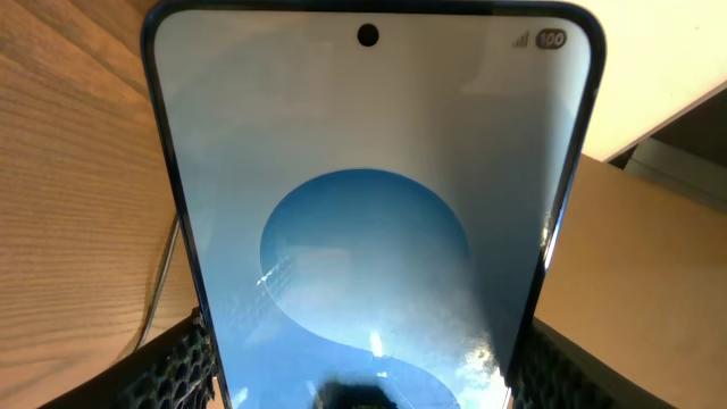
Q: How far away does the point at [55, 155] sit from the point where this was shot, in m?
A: approx. 0.185m
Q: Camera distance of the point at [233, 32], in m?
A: approx. 0.063m
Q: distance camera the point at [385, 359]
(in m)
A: approx. 0.089m
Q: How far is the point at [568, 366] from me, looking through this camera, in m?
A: approx. 0.069m
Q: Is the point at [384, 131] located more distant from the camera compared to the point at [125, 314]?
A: no
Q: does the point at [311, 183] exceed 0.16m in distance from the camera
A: no
